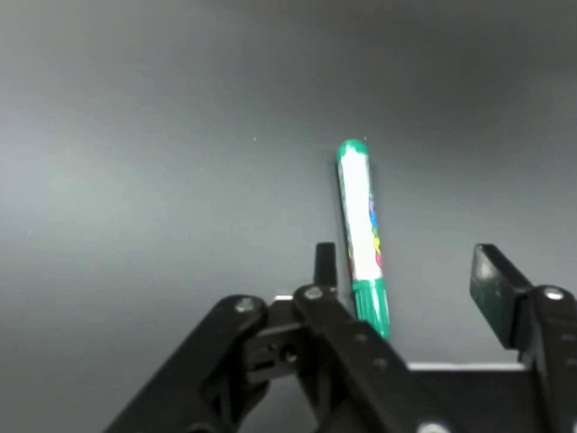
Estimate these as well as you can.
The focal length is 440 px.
How far is the spot at pixel <187, 284> from me, looking through this camera?
[A] 170 millimetres
[B] 248 millimetres
Answer: [B]
how far away is the spot at pixel <500, 409> from the camera in this shot
[A] 81 millimetres
[B] 297 millimetres
[C] 155 millimetres
[D] 568 millimetres
Answer: [A]
Taking depth into account, what's the distance between the spot at pixel <93, 340> and the spot at pixel <152, 27>?
[A] 207 millimetres
[B] 132 millimetres
Answer: [A]
Quick one: depth of the spot at pixel <98, 115>?
[A] 153 millimetres
[B] 287 millimetres
Answer: [B]
What distance separates the spot at pixel <204, 195> from the camera?
[A] 393 millimetres
[B] 267 millimetres
Answer: [B]
the depth at the spot at pixel <152, 27>?
[A] 2706 millimetres
[B] 1318 millimetres
[C] 313 millimetres
[D] 642 millimetres
Answer: [C]
